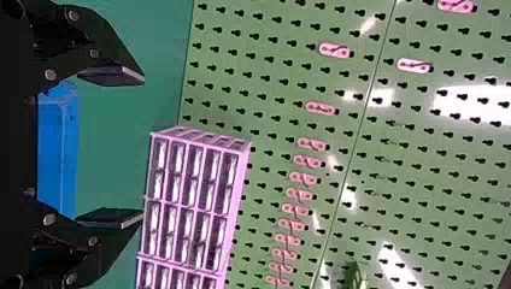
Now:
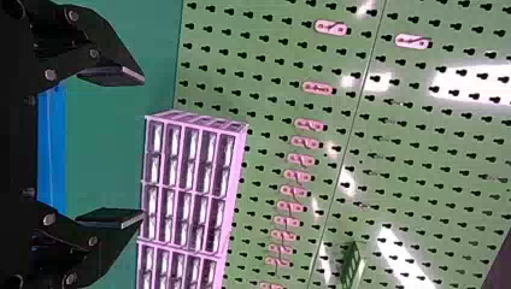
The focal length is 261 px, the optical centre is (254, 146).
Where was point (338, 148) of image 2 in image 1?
[340, 168]
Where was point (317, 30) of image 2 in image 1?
[321, 53]
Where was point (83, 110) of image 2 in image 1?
[92, 129]
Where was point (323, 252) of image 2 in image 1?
[324, 272]
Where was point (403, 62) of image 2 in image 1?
[404, 85]
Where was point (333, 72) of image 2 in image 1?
[336, 93]
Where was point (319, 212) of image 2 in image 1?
[321, 231]
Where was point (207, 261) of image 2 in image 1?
[207, 279]
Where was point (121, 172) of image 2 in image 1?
[125, 189]
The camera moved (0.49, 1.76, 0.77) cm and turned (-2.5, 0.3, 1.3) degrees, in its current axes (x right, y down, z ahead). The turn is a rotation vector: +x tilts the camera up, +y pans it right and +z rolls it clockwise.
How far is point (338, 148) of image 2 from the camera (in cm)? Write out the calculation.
In image 1: (340, 168)
Lens distortion: small
Without the rotation = (340, 168) rotated by (2.5, -0.3, -1.3) degrees = (339, 155)
Disparity in y = 155 − 148 = 7 px, too small to triangulate
Estimated depth ≈ 73.8 cm
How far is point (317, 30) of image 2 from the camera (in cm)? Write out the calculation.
In image 1: (321, 53)
Lens distortion: small
Without the rotation = (321, 53) rotated by (2.5, -0.3, -1.3) degrees = (318, 39)
Disparity in y = 39 − 30 = 9 px, too small to triangulate
Estimated depth ≈ 64.7 cm
